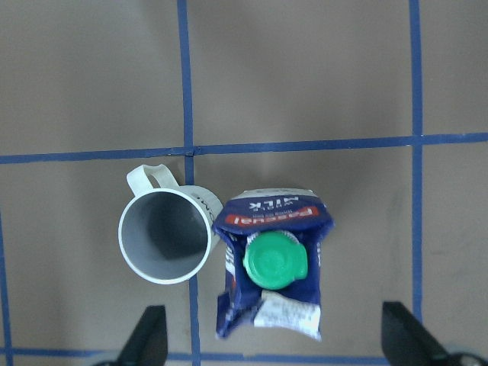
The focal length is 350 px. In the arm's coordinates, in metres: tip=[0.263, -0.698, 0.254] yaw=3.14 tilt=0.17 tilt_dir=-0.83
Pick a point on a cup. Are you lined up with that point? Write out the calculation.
Cup: pixel (166, 238)
Where the gripper would land: (275, 283)
Error right in the image ≈ -0.123 m
Error up in the image ≈ 0.004 m
Image right, in the arm's axes = (cos(yaw), sin(yaw)) = (cos(3.14), sin(3.14)) = (-1.000, 0.002)
Image up, in the arm's axes = (-sin(yaw), cos(yaw)) = (-0.002, -1.000)
Move = error right · image right + error up · image up = -0.123 · (-1.000, 0.002) + 0.004 · (-0.002, -1.000) = (0.123, -0.004) m
New position = tip + move = (0.263, -0.698) + (0.123, -0.004) = (0.386, -0.702) m
Distance to move = √(0.123² + (-0.004)²) = 0.123 m
Lined up (within 0.02 m)? 0.123 ≥ 0.02, so no
